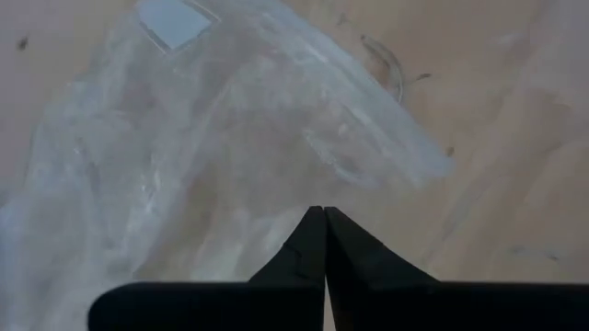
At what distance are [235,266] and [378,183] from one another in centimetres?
9.6

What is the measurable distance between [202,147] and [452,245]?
0.161 metres

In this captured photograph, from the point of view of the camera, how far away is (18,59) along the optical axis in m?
0.152

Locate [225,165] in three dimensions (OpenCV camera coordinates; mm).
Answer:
(-39, -1, 167)

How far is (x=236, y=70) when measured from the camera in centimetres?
16.2

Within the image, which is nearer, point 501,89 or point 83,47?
point 83,47

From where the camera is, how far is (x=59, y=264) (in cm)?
16.4

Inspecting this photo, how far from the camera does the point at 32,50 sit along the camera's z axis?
152 millimetres

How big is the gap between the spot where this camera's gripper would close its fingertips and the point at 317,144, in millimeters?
68

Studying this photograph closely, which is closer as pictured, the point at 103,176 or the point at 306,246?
the point at 306,246

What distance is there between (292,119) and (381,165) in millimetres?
58

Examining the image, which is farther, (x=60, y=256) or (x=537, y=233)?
(x=537, y=233)

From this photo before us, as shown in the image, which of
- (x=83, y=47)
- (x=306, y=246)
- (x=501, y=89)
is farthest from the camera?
(x=501, y=89)

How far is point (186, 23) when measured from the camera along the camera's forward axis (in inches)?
6.18

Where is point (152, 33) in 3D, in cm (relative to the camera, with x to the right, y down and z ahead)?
(-7.6, -7.1, 15.6)

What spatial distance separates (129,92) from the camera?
15.8 cm

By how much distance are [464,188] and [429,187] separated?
0.022 metres

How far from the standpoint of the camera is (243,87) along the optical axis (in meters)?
0.163

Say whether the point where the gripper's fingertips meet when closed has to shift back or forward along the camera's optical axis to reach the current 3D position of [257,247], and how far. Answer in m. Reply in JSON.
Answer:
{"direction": "forward", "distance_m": 0.063}

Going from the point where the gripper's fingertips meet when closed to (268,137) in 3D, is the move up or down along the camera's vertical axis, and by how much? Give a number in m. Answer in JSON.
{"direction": "up", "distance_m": 0.036}

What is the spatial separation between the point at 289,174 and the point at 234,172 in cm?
3.1

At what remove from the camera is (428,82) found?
17.1cm

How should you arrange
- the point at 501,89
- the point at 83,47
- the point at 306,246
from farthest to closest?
the point at 501,89 > the point at 83,47 > the point at 306,246

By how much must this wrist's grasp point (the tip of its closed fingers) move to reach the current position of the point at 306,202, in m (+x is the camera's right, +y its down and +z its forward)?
(-0.005, 0.001, 0.063)

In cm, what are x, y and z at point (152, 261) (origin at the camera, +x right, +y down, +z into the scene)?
(-8.2, 5.3, 16.8)

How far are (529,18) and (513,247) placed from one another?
5.43 inches

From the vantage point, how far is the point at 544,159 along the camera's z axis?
182mm
